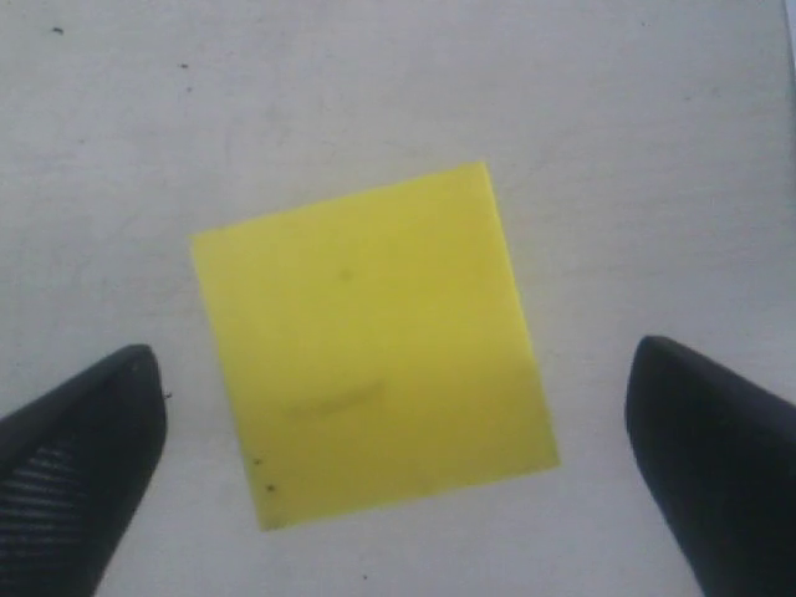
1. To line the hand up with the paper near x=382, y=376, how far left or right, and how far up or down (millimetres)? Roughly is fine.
left 1 mm, up 12 mm
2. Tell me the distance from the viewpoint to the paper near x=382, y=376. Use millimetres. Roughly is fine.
112 mm
